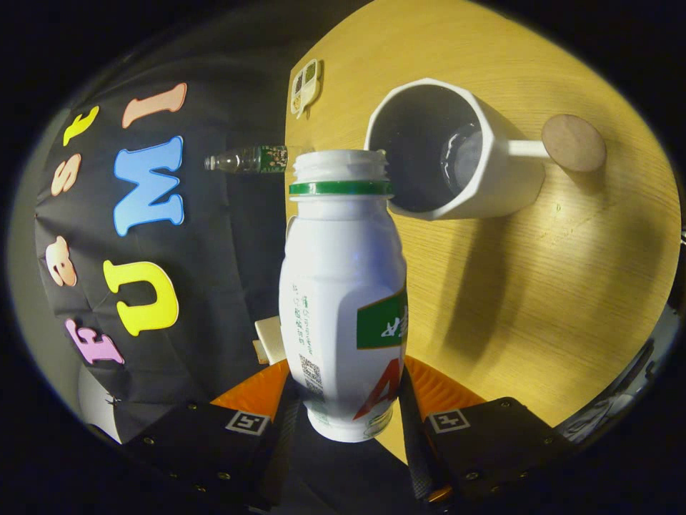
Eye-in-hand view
<question>More than 290 millimeters between the camera and the pale block at column 271, row 337?</question>
<answer>Yes.</answer>
<question>Please determine how far apart the white juice bottle at column 342, row 286 and the white faceted cup at column 503, row 179 are. Use millimetres. Number only.</question>
<answer>82</answer>
<question>I need to know: is the white juice bottle at column 342, row 286 over 100 millimeters from the camera?</question>
<answer>No.</answer>
<question>What's the depth to the white faceted cup at column 503, row 179? Use millimetres. Number only.</question>
<answer>73</answer>
<question>From the camera, how far is the spot at column 461, row 270? Use millimetres. Number only.</question>
<answer>187</answer>
<question>Distance from camera: which is greater, the spot at column 189, row 310 or the spot at column 354, row 331?</question>
<answer>spot at column 189, row 310</answer>
